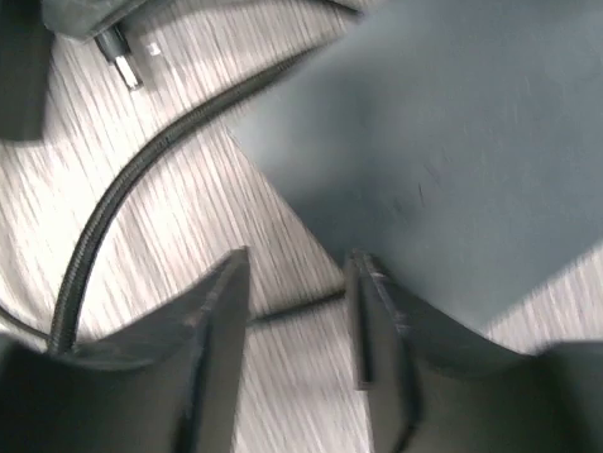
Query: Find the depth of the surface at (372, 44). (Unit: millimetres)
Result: ~148 mm
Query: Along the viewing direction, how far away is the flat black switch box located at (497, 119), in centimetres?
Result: ~15.1 cm
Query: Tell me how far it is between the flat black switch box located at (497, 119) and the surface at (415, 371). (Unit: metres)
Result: ~0.108 m
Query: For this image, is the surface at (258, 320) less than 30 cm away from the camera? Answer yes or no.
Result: yes
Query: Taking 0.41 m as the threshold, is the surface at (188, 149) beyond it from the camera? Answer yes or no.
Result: no
